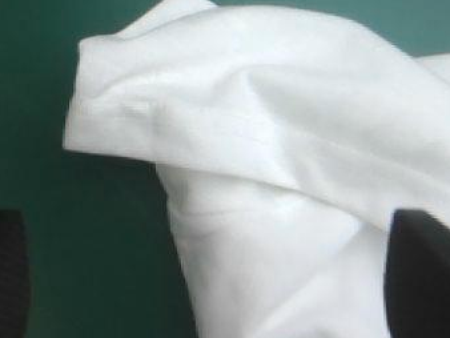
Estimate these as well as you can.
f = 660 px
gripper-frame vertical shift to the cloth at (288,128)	28 millimetres down
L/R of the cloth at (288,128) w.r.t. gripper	Right
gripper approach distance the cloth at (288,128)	117 millimetres
